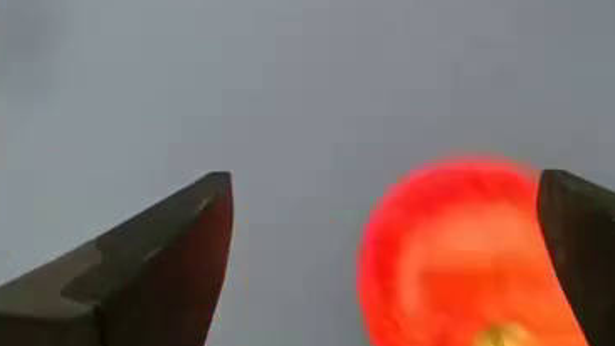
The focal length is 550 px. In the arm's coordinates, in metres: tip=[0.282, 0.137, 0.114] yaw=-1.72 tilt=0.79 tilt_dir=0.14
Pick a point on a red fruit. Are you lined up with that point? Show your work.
Red fruit: pixel (476, 336)
Spot straight below the gripper: (437, 251)
Gap right in the picture ≈ 0.011 m
Gap up in the picture ≈ -0.029 m
Picture right, in the arm's axes = (cos(yaw), sin(yaw)) = (cos(-1.72), sin(-1.72)) = (-0.149, -0.989)
Picture up, in the arm's axes = (-sin(yaw), cos(yaw)) = (0.989, -0.149)
Move = gap right × picture right + gap up × picture up = 0.011 × (-0.149, -0.989) + (-0.029) × (0.989, -0.149) = (-0.030, -0.007) m
Goal = tip + move = (0.282, 0.137) + (-0.030, -0.007) = (0.252, 0.130) m
Length of the move = √((-0.030)² + (-0.007)²) = 0.031 m
Lined up (within 0.02 m)? 0.031 ≥ 0.02, so no
